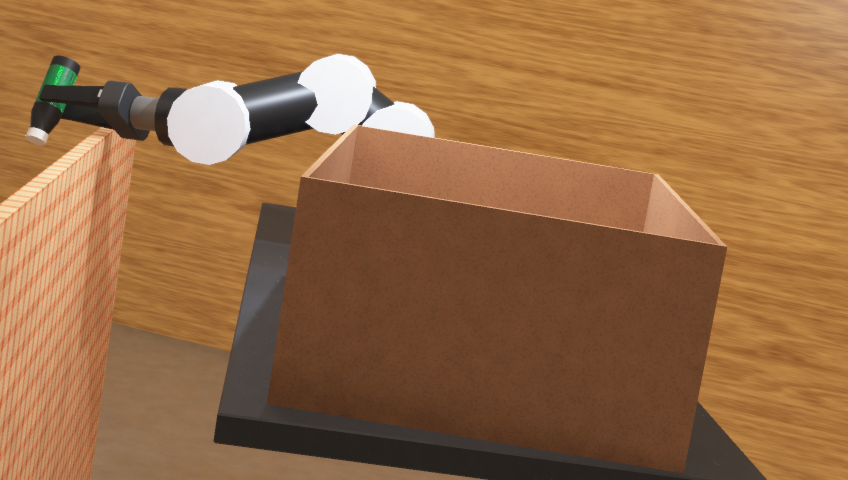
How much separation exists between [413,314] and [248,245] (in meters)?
3.531

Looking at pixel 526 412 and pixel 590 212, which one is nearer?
pixel 526 412

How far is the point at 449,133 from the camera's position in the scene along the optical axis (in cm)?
474.6

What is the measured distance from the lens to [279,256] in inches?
90.43

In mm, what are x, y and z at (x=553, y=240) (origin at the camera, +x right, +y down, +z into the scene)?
(120, 0, 1493)

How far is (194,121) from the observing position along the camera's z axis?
2.181 metres

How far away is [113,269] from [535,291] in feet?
4.423

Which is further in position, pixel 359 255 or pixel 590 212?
pixel 590 212

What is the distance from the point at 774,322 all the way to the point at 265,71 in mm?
1697

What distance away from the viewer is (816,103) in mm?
4387

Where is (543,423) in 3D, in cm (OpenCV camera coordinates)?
(11.3, 17.3, 152.0)

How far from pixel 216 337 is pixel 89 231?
2829 millimetres

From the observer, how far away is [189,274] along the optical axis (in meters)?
5.078

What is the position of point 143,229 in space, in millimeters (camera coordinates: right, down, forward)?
(-891, -33, 5117)

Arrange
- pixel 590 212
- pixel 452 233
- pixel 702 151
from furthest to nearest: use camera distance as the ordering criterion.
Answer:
pixel 702 151
pixel 590 212
pixel 452 233

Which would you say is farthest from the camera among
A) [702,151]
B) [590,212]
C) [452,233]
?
[702,151]

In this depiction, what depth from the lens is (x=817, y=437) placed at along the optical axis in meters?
4.473

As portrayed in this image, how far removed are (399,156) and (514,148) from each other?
262.2 centimetres

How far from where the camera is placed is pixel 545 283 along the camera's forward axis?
1.500m

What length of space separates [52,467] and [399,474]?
1924mm

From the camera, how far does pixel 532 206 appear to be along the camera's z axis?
2.087 metres

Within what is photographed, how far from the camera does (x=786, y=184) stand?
443.5cm
